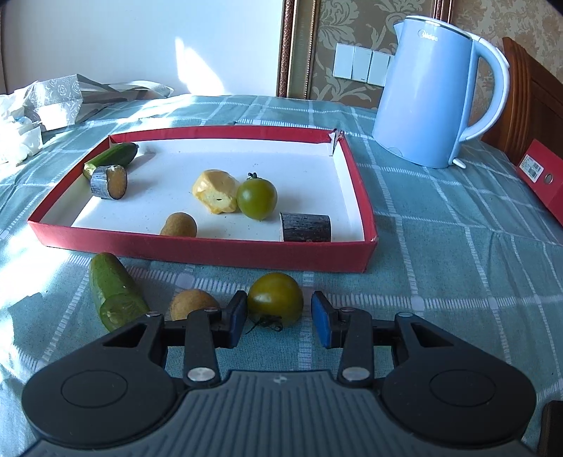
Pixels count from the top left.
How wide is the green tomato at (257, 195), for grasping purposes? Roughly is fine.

0.04 m.

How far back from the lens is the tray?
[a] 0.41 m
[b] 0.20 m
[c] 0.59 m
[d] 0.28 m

d

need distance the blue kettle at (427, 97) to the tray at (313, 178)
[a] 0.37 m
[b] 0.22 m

b

